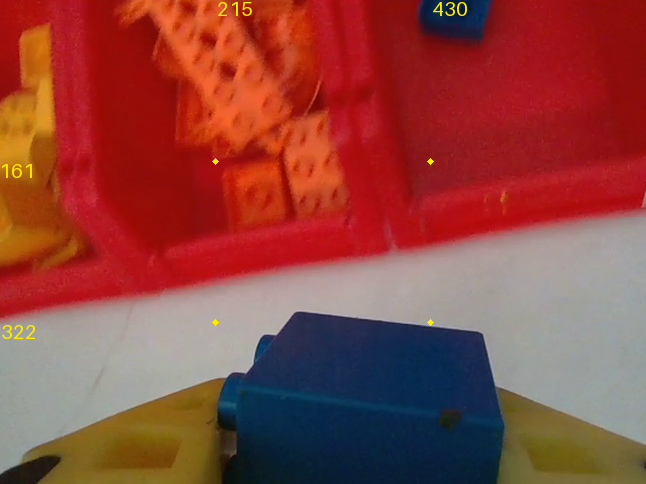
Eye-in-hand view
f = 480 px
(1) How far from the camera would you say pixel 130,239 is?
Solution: Pixel 130,239 sits about 21.8 centimetres away.
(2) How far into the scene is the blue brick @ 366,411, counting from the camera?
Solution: Somewhere near 6.4 centimetres.
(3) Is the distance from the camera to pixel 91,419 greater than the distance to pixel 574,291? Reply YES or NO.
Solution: YES
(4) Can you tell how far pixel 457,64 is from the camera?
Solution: Depth: 23.8 centimetres.
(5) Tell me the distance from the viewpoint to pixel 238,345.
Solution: About 26.3 centimetres.
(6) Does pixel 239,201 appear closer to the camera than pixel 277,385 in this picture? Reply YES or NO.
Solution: NO
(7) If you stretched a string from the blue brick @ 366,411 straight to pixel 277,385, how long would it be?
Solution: It comes to 1.3 centimetres.
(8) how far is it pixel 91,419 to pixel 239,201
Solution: Somewhere around 15.8 centimetres.
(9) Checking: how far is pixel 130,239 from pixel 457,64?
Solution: 18.0 centimetres or so.
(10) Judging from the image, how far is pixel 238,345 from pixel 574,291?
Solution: It comes to 17.3 centimetres.
